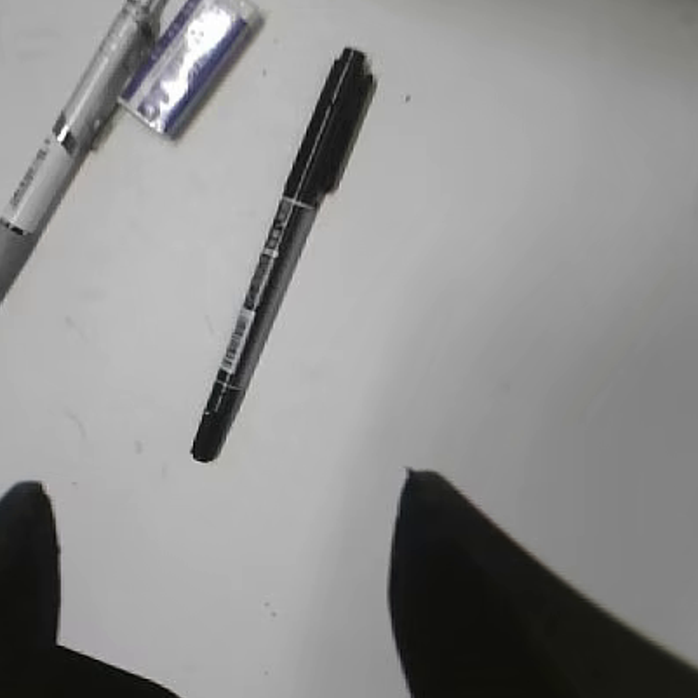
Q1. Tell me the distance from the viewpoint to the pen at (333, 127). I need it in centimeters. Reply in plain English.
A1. It's about 25.6 centimeters away.

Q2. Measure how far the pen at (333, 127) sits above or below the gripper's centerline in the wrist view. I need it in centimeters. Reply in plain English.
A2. Roughly 3.2 centimeters up.

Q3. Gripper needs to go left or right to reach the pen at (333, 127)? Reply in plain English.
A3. Pretty sure it's right.

